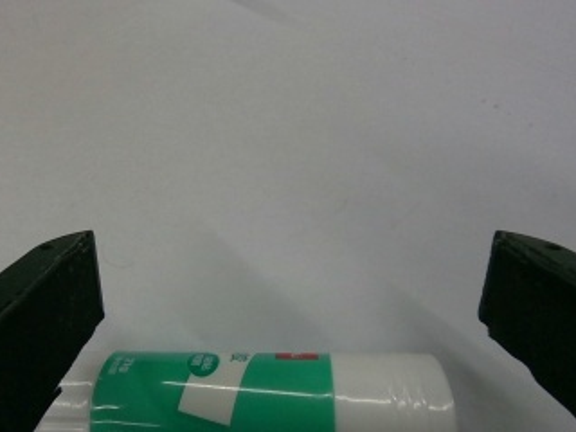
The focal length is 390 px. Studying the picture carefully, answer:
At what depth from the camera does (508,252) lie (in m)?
0.085

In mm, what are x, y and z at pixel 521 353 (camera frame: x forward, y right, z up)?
(84, 47, -28)

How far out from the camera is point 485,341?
12.0cm

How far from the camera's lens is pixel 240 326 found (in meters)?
0.123

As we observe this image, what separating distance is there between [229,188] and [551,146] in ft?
0.411

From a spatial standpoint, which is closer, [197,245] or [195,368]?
[195,368]

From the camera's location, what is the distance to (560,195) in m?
0.147

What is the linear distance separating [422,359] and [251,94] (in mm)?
134

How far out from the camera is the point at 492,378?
0.115 m

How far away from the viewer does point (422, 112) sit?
171mm

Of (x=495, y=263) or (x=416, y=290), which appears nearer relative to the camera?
(x=495, y=263)

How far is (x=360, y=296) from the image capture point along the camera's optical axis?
0.420 ft

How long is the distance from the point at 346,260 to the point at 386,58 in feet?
0.358

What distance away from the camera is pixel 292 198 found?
0.149 metres

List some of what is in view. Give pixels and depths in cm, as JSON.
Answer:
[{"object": "tube", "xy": [260, 393], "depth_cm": 8.7}]

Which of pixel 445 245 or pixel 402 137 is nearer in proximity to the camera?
pixel 445 245

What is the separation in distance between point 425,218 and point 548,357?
7.0 centimetres

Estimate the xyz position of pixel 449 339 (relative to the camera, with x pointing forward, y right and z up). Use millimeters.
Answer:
(121, 48, -37)
